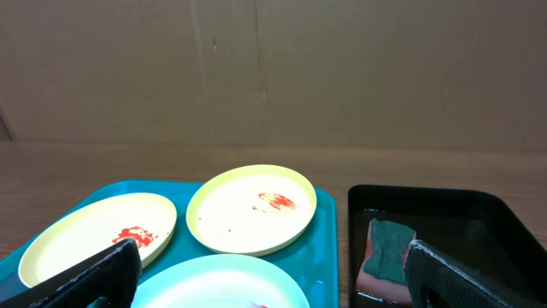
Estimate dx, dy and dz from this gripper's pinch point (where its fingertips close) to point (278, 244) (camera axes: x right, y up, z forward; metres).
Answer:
(0.009, -0.074, 0.236)

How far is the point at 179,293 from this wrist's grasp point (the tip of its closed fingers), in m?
0.244

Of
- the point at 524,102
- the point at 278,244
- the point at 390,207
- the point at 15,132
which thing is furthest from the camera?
the point at 15,132

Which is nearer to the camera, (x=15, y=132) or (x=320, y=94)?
(x=320, y=94)

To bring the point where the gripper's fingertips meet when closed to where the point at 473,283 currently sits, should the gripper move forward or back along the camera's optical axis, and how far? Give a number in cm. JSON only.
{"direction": "back", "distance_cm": 2.9}

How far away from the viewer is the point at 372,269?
0.275 metres

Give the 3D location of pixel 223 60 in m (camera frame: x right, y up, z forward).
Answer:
(-0.104, 0.202, 0.606)

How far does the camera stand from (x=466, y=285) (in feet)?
0.218

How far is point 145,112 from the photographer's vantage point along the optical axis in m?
0.706

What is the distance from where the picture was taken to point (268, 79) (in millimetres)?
599

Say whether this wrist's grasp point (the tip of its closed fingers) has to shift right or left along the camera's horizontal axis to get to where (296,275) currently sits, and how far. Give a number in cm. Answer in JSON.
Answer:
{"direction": "right", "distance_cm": 2.8}

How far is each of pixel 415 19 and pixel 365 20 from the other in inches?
3.43

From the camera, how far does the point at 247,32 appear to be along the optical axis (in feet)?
1.875

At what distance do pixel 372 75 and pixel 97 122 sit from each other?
71.1 cm

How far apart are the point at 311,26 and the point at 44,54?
2.260 ft

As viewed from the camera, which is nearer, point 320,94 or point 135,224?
point 135,224

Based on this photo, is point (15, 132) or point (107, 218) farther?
point (15, 132)

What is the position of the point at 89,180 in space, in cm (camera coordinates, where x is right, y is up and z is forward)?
(-37.5, -5.6, 56.8)

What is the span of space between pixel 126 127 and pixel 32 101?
1.013 ft

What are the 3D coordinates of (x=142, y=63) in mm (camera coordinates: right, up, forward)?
(-305, 211, 654)

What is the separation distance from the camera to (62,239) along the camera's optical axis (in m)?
0.388

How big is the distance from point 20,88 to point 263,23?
2.393 ft

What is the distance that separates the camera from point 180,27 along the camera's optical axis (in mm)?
600

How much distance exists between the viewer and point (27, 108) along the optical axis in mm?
799

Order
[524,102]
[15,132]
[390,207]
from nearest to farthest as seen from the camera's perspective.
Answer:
[390,207], [524,102], [15,132]

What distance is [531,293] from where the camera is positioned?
0.885ft

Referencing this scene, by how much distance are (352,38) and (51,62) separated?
75.2 centimetres
